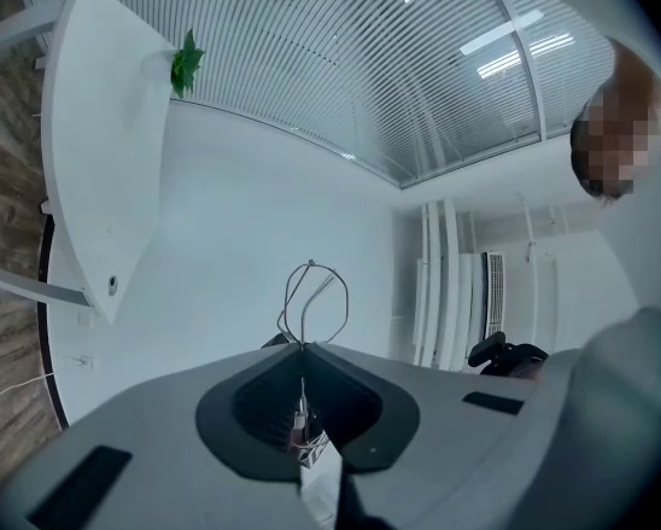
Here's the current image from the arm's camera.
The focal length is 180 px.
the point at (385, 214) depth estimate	1.56 m
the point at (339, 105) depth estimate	0.65 m
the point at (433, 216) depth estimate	1.40 m
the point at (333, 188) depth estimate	1.23 m
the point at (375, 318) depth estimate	1.46 m
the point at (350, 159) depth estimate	1.00 m
